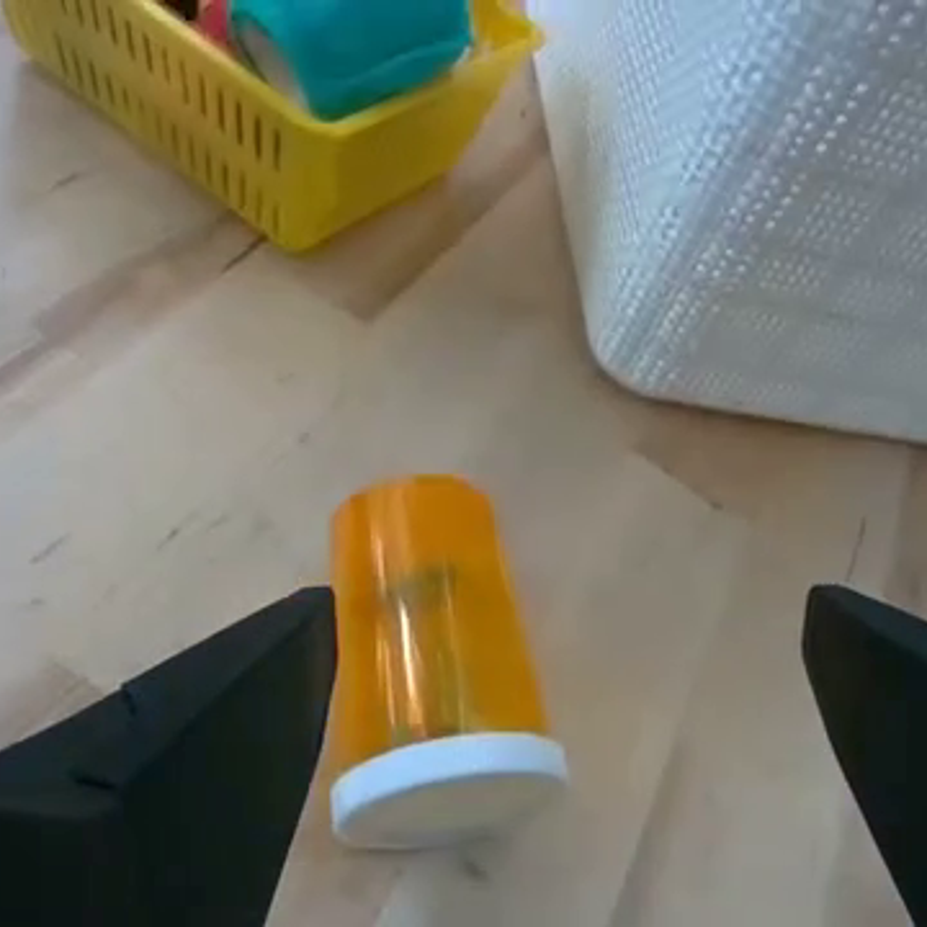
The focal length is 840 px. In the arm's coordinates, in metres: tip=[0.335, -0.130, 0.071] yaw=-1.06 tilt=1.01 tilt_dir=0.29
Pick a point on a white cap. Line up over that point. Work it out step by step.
White cap: pixel (446, 786)
Where the gripper would land: (472, 730)
Error right in the picture ≈ -0.003 m
Error up in the picture ≈ -0.009 m
Picture right, in the arm's axes = (cos(yaw), sin(yaw)) = (cos(-1.06), sin(-1.06)) = (0.489, -0.872)
Picture up, in the arm's axes = (-sin(yaw), cos(yaw)) = (0.872, 0.489)
Move = error right * picture right + error up * picture up = -0.003 * (0.489, -0.872) + (-0.009) * (0.872, 0.489) = (-0.009, -0.002) m
Goal = tip + move = (0.335, -0.130) + (-0.009, -0.002) = (0.326, -0.132) m
Length of the move = sqrt((-0.009)^2 + (-0.002)^2) = 0.009 m
Lined up to begin with (within 0.02 m)? 0.009 < 0.02, so yes
